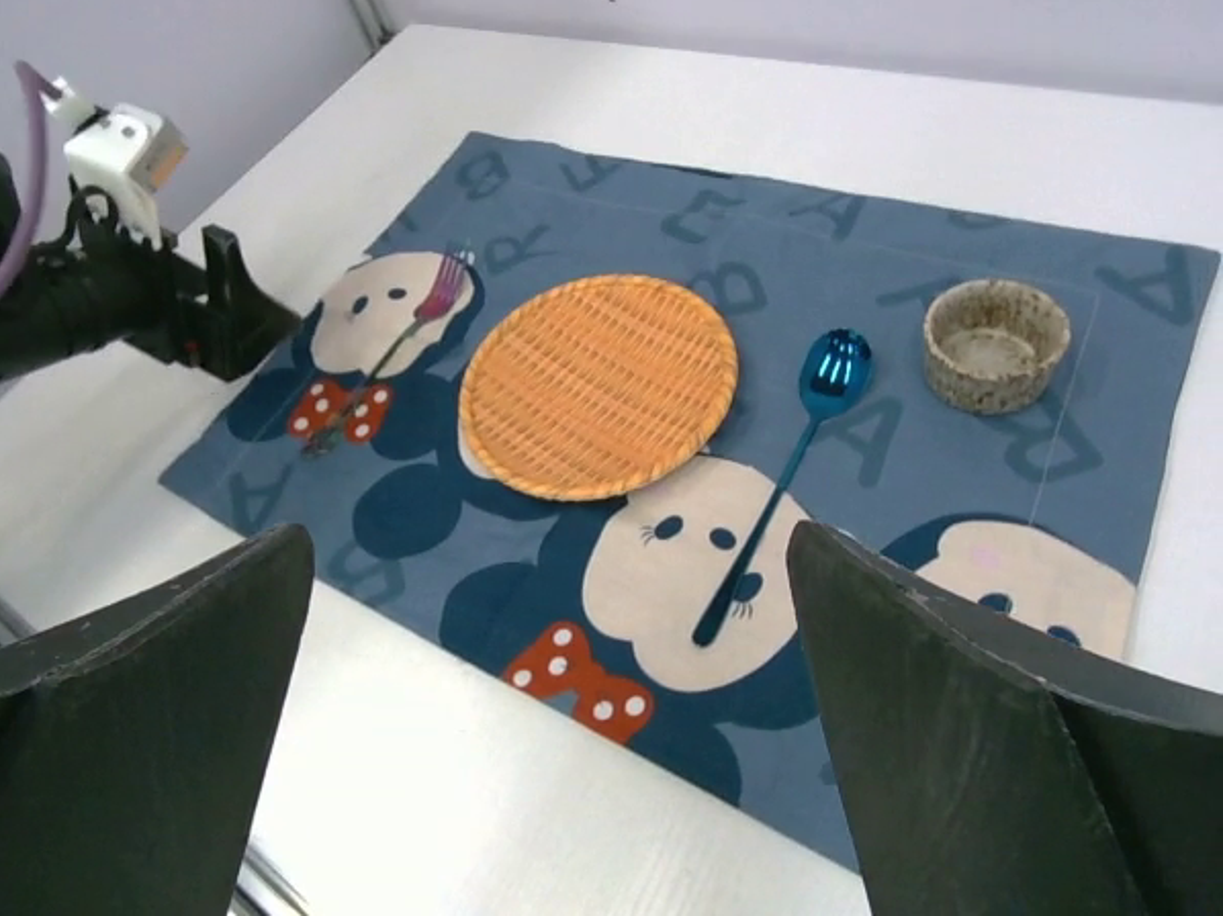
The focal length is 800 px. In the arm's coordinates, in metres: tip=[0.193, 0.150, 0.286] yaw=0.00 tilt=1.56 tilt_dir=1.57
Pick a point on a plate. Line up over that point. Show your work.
Plate: pixel (600, 383)
Where the gripper would land: (697, 852)
Gap right in the picture ≈ -0.032 m
Gap up in the picture ≈ 0.276 m
Picture right, in the arm's axes = (cos(yaw), sin(yaw)) = (cos(0.00), sin(0.00)) = (1.000, 0.000)
Picture up, in the arm's axes = (-sin(yaw), cos(yaw)) = (0.000, 1.000)
Move = gap right · picture right + gap up · picture up = -0.032 · (1.000, 0.000) + 0.276 · (0.000, 1.000) = (-0.032, 0.276) m
Goal = tip + move = (0.193, 0.150) + (-0.032, 0.276) = (0.161, 0.426) m
Length of the move = √((-0.032)² + 0.276²) = 0.278 m
Lined up before the move (within 0.02 m)? 0.278 ≥ 0.02, so no
